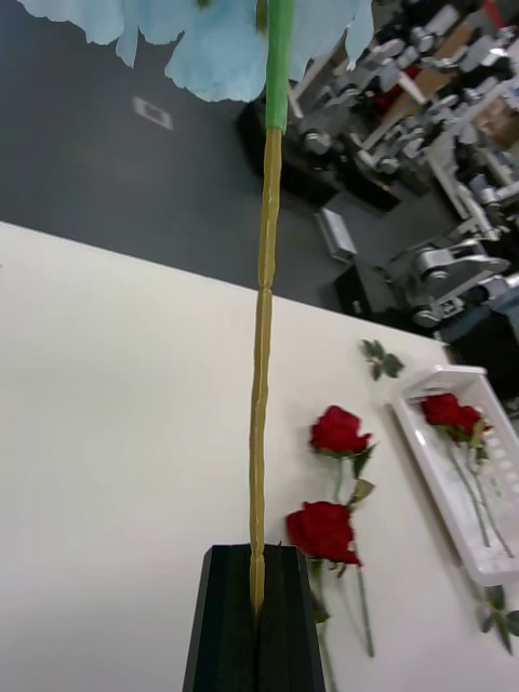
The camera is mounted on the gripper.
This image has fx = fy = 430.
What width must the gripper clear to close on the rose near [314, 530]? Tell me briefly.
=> Roughly 7.9 cm.
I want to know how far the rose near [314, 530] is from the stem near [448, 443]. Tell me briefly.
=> approx 52.6 cm
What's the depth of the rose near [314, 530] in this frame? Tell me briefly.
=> 49.5 cm or so.
